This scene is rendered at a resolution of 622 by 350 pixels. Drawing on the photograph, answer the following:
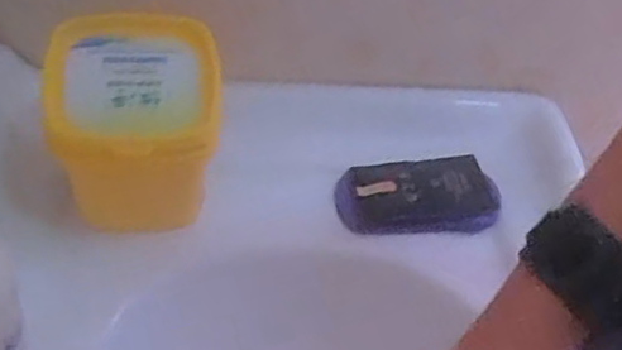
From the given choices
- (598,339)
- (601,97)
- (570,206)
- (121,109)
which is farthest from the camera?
(601,97)

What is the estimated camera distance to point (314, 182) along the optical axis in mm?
626

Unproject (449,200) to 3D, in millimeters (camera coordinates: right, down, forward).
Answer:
(107, 20, 597)

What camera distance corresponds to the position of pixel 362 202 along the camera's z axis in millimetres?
594

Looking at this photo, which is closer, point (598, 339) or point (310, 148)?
point (598, 339)

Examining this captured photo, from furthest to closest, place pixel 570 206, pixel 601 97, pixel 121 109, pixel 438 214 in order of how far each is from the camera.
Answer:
pixel 601 97 → pixel 438 214 → pixel 121 109 → pixel 570 206

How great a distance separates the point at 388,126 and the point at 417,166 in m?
0.051

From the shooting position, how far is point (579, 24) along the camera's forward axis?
63.2cm

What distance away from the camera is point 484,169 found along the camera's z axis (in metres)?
0.636

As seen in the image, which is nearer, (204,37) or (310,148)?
(204,37)

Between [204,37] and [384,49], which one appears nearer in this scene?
[204,37]

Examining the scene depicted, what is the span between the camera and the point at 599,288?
1.089 feet

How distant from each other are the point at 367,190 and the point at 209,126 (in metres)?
0.157

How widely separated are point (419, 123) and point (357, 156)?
61mm

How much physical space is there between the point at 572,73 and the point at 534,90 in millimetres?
34

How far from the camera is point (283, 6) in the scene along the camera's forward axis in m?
0.611

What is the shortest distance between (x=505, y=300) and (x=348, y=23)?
32.5cm

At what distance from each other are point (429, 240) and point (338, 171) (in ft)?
0.327

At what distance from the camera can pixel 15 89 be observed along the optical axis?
60.7cm

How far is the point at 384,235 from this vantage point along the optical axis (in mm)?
590

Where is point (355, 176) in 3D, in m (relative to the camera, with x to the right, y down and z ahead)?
(0.035, 0.001, 0.605)

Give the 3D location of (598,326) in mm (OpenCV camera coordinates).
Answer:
(121, 64, 325)

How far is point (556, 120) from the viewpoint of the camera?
0.641 m
